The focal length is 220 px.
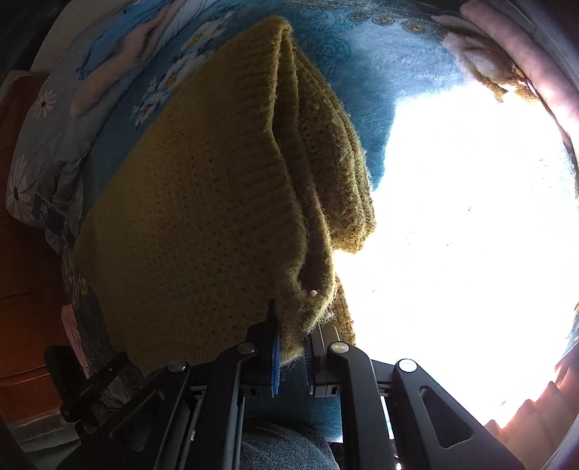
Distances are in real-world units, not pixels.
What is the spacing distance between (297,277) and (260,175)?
0.052m

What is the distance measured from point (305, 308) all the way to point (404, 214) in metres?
0.097

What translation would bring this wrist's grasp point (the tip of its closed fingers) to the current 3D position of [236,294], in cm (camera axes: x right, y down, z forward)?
(-3.1, -1.0, -0.9)

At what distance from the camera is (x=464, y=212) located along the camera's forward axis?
0.385ft

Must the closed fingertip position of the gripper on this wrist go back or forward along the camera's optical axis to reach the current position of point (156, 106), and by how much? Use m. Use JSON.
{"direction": "forward", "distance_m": 0.103}

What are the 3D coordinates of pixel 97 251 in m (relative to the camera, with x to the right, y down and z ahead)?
(-0.264, 0.006, 0.222)

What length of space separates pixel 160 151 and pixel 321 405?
0.863 feet

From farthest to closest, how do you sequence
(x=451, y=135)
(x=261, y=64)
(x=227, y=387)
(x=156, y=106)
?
(x=156, y=106) → (x=451, y=135) → (x=261, y=64) → (x=227, y=387)

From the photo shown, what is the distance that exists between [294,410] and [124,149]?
1.456 feet

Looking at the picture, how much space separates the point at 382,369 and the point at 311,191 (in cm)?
8.1

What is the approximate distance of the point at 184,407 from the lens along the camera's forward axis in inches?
1.93

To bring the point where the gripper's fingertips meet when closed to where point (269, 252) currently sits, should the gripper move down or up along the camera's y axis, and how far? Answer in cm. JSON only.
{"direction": "up", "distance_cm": 3.4}

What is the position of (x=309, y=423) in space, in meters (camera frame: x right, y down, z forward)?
(0.020, 0.178, 0.172)

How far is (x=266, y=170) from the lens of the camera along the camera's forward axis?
10.3 centimetres

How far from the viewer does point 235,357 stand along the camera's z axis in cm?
7.0

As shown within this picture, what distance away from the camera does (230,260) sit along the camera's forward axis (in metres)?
0.122

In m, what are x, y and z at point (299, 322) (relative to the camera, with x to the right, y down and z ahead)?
(0.004, 0.032, 0.092)

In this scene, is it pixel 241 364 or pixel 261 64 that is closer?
pixel 241 364

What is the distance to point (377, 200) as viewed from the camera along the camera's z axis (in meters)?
0.142

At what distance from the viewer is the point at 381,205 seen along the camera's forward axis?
14.1 centimetres

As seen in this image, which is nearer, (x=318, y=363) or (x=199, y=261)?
(x=318, y=363)

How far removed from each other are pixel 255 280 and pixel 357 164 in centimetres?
8.1

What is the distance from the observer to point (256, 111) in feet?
0.318

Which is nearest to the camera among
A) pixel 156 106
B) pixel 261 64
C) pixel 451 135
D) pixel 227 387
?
pixel 227 387

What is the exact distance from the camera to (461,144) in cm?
11.0

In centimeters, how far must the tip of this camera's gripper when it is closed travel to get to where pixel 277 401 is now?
12.7

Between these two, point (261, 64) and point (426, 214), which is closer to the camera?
point (261, 64)
